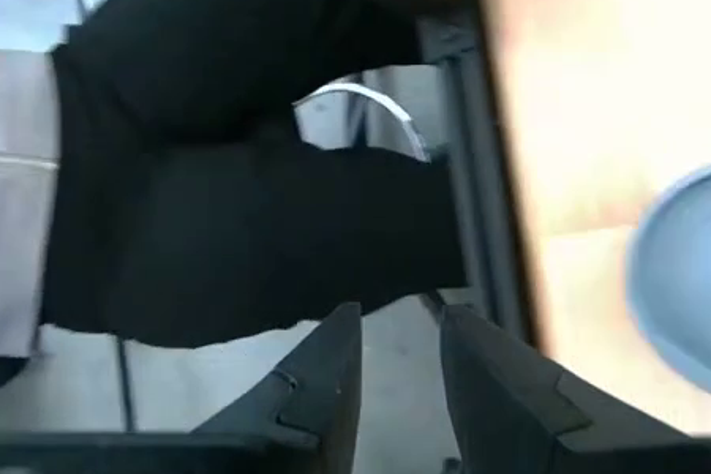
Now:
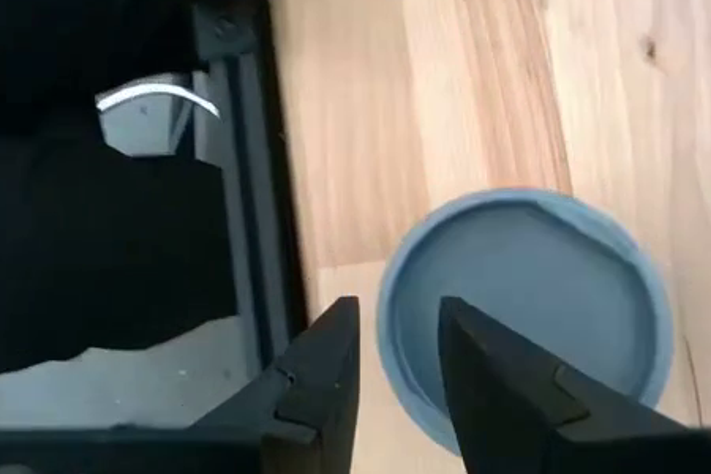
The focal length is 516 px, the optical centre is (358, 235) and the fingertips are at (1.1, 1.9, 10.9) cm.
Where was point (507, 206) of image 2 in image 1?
out of view
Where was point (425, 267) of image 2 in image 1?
[672, 230]
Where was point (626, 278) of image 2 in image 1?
out of view
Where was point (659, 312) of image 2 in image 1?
out of view
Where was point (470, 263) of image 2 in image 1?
out of view
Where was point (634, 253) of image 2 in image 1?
out of view
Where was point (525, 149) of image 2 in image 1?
out of view
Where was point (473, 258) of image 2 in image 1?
out of view
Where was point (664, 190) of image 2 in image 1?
out of view
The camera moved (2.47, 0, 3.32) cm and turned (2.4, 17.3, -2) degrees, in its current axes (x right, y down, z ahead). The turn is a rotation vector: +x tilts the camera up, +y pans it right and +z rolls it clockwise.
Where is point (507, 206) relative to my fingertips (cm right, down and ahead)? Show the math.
Same point in image 1: out of view, so can't triangulate
Depth by eye: about 11.5 cm
Right of the camera = (x - centre x) * depth / focal length = (507 - 358) * 11.5 / 516 = 3.3 cm
Down from the camera = (y - centre y) * depth / focal length = (206 - 235) * 11.5 / 516 = -0.6 cm
From the fingertips = (right, down, depth) - fingertips = (3.3, -0.6, 11.5) - (1.1, 1.9, 10.9) = (2.2, -2.5, 0.6) cm
Between the fingers? no
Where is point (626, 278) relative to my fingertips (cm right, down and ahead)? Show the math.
Same point in image 1: out of view, so can't triangulate
Depth by eye: about 10.7 cm
Right of the camera = (x - centre x) * depth / focal length = (626 - 358) * 10.7 / 516 = 5.6 cm
Down from the camera = (y - centre y) * depth / focal length = (278 - 235) * 10.7 / 516 = 0.9 cm
From the fingertips = (right, down, depth) - fingertips = (5.6, 0.9, 10.7) - (1.1, 1.9, 10.9) = (4.5, -1.0, -0.2) cm
Between the fingers? maybe
